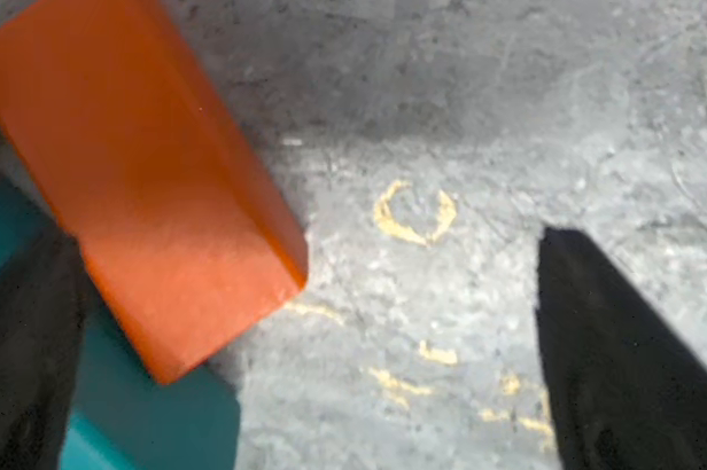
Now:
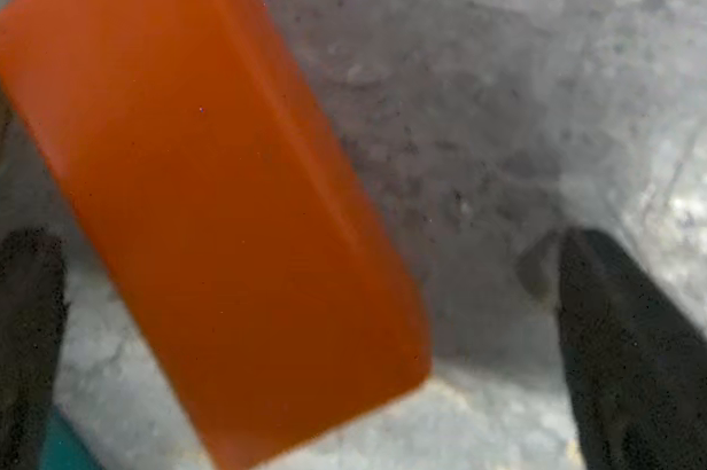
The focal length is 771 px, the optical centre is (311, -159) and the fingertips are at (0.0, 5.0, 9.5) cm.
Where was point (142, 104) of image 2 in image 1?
[93, 99]
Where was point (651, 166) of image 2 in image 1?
[463, 124]
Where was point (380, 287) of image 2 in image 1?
[275, 235]
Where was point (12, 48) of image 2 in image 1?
out of view
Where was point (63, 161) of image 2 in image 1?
[35, 157]
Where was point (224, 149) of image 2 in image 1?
[155, 139]
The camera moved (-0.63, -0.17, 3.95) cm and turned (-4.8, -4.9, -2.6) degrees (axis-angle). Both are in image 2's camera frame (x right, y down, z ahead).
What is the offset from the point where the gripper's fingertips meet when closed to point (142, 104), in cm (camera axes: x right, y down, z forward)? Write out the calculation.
Match in image 1: (93, 99)
Lens distortion: small
Without the rotation = (93, 99) rotated by (4.8, 4.9, 2.6) degrees = (157, 16)
Disparity in y = 16 - 104 = -88 px
Pixels from centre = 16 - (-159) = 175 px
Depth = (focal length * move down - pixels from centre * move ahead) / disparity = (771 * (-0.17) - 175 * 3.95) / (-88) = (-131.07 - 691.25) / (-88) = -822.32 / (-88) = 9.3 cm
Right of the camera ≈ -2.0 cm
Down from the camera ≈ 3.0 cm
From the fingertips = (right, down, depth) - fingertips = (-2.0, 3.0, 9.3) - (0.0, 5.0, 9.5) = (-2.0, -2.0, -0.2) cm
Between the fingers? no
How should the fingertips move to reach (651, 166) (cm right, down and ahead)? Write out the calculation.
Match in image 1: (463, 124)
Lens distortion: small
Without the rotation = (463, 124) rotated by (4.8, 4.9, 2.6) degrees = (516, 65)
Disparity in x = 516 - 651 = -135 px
Pixels from centre = 516 - 311 = 205 px
Depth = (focal length * move right - pixels from centre * move ahead) / disparity = (771 * (-0.63) - 205 * 3.95) / (-135) = (-485.73 - 809.75) / (-135) = -1295.48 / (-135) = 9.6 cm
Right of the camera ≈ 4.3 cm
Down from the camera ≈ 3.8 cm
From the fingertips = (right, down, depth) - fingertips = (4.3, 3.8, 9.6) - (0.0, 5.0, 9.5) = (4.3, -1.2, 0.1) cm
Between the fingers? maybe
